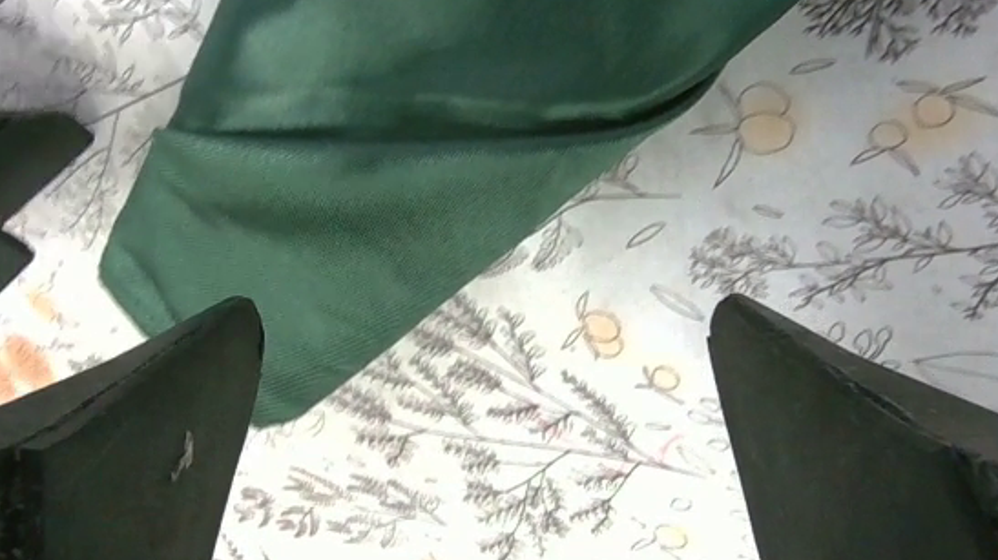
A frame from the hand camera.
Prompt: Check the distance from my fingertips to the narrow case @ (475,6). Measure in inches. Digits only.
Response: 2.3

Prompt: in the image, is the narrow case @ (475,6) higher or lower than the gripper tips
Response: higher

